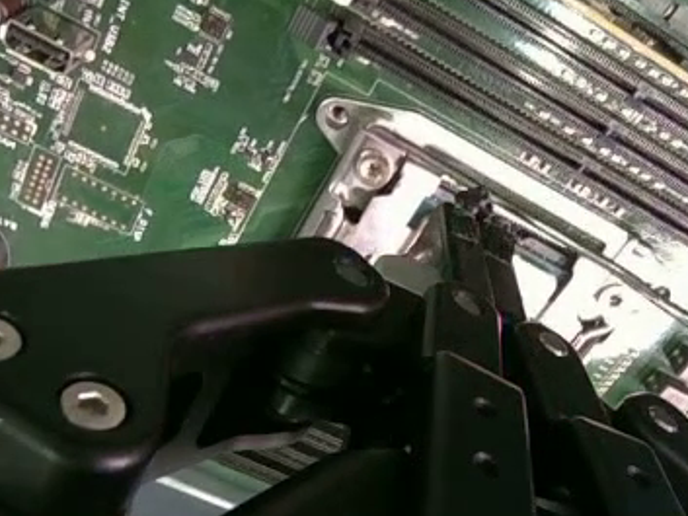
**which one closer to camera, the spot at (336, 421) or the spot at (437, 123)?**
The spot at (336, 421) is nearer the lens.

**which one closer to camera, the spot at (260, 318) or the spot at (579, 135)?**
The spot at (260, 318) is nearer the lens.

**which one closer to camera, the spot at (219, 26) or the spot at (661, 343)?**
The spot at (219, 26) is nearer the lens.

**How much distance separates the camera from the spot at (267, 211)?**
Maybe 191 mm.

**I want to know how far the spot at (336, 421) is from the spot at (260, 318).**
I get 24 mm.

